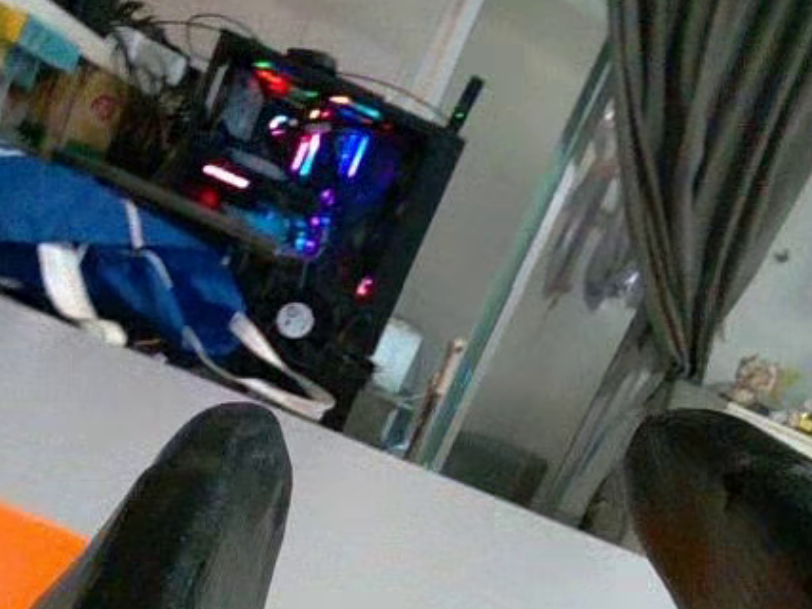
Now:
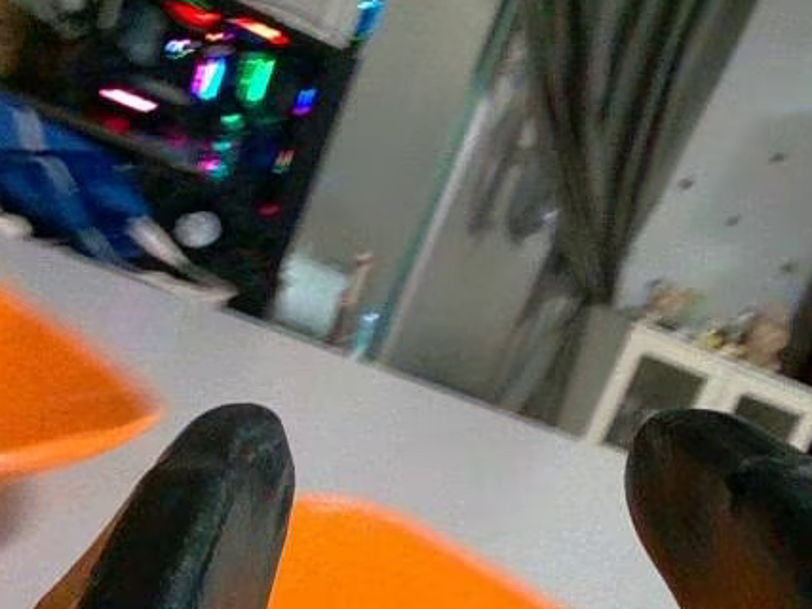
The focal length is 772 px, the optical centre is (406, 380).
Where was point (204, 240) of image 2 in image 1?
[298, 331]
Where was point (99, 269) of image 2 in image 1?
[194, 379]
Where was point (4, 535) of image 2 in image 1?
out of view
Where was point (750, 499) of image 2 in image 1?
on the gripper
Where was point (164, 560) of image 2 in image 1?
on the gripper
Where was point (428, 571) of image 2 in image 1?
out of view
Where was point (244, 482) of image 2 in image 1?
on the gripper
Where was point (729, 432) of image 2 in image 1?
on the gripper
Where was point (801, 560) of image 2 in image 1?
on the gripper
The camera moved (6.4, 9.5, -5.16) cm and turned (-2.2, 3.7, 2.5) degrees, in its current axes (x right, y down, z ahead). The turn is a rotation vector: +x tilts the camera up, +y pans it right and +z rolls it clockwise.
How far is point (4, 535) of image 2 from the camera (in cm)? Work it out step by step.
Match in image 1: out of view, so can't triangulate
Depth by eye ≈ 25.9 cm
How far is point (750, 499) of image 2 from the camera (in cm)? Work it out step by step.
Match in image 1: it moves with the camera, so can't triangulate
Depth by eye ≈ 7.5 cm
